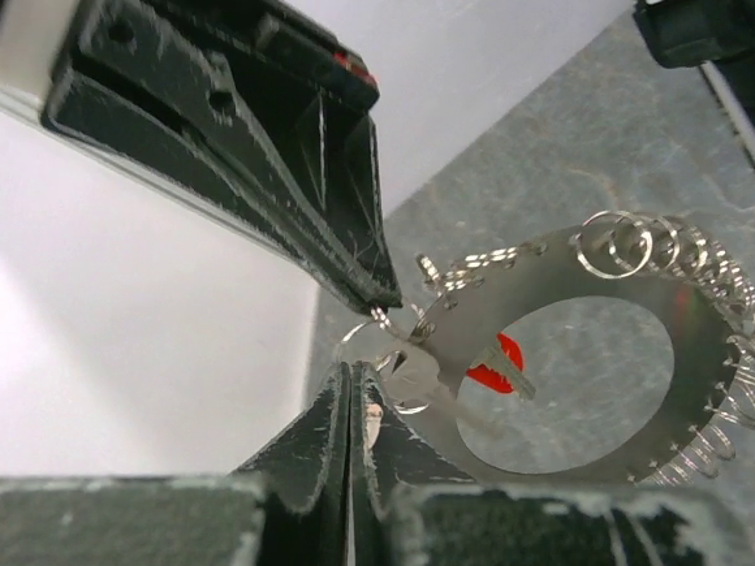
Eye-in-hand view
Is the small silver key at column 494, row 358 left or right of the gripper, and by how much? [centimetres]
That's 5.0 centimetres right.
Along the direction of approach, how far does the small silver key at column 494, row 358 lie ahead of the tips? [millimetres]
Around 32 millimetres forward.
